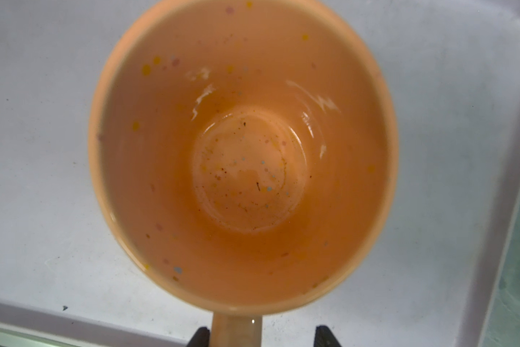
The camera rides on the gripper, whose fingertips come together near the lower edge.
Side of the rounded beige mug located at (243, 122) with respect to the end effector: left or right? To line up with the rounded beige mug located at (243, 122), the gripper must shift left.
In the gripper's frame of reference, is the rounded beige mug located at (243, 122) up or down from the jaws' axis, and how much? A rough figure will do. The up/down move of the end effector in its own frame that lines it up with the rounded beige mug located at (243, 122) is 0.06m up.
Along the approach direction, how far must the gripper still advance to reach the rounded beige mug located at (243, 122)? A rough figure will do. In the gripper's forward direction, the gap from the tips to the rounded beige mug located at (243, 122) measures 0.08m.
